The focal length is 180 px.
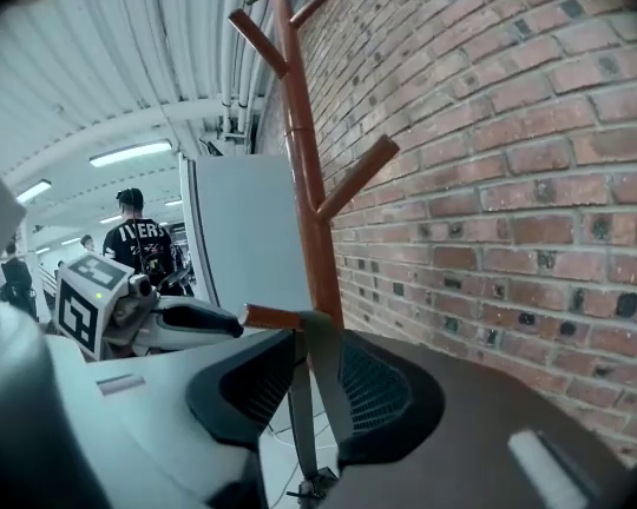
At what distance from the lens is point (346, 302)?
85.8 cm

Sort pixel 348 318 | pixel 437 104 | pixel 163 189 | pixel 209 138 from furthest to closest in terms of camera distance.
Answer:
pixel 163 189, pixel 209 138, pixel 348 318, pixel 437 104

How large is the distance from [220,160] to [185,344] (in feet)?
2.35

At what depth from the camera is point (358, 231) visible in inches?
25.53

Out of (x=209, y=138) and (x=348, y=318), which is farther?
(x=209, y=138)

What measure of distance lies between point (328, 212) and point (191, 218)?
66.1 cm

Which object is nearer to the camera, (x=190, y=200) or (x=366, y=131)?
(x=366, y=131)

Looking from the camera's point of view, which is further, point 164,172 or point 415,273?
point 164,172

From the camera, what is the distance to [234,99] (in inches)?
52.00

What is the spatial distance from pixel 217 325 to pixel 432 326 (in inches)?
19.97

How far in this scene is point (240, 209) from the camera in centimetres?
66.2

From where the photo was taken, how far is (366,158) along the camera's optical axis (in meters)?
0.12

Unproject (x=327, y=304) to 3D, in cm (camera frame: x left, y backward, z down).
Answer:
(-0.9, -17.3, 5.0)

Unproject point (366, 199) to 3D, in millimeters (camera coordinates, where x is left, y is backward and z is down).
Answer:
(-159, -566, -183)

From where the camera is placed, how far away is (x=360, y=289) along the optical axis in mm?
722

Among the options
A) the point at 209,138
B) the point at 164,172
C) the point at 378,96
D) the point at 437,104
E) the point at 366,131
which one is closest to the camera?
the point at 437,104

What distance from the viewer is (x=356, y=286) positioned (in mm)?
742

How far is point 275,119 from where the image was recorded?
4.246ft

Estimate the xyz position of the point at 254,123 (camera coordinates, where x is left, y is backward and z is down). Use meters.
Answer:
(0.886, -2.026, -1.800)

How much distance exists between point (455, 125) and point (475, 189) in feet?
0.45

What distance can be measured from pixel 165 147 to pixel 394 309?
114.15 inches

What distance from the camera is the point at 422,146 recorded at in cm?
33.7

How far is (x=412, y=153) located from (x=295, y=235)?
0.54 metres
